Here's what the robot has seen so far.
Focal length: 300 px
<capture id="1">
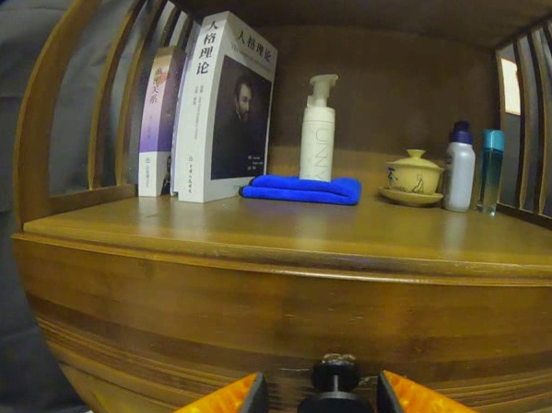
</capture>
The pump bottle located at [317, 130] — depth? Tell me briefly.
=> Estimated at 38.1 centimeters.
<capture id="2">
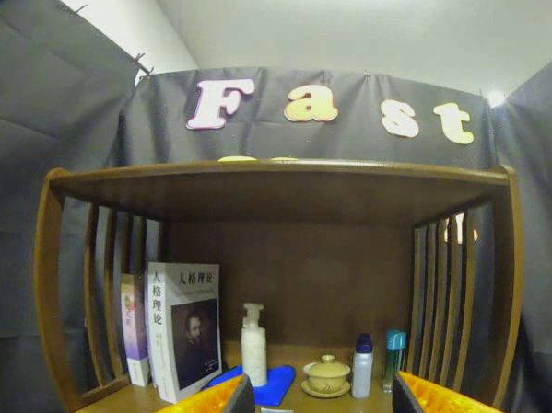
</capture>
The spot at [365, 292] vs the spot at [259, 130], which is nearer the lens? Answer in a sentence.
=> The spot at [365, 292] is closer.
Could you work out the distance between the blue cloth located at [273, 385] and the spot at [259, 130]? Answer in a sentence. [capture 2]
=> My estimate is 109.7 centimeters.
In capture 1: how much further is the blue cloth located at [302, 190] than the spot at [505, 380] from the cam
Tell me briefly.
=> Around 22.6 centimeters deeper.
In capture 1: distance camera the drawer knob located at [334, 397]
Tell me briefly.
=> Roughly 9.9 centimeters from the viewpoint.
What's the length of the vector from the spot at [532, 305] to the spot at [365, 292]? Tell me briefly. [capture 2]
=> Just about 76.9 centimeters.
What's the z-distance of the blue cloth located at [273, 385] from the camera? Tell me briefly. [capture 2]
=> 43.4 centimeters.
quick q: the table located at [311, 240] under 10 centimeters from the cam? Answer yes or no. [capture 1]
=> no
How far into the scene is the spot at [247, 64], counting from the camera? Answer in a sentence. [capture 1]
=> It's 34.9 centimeters away.
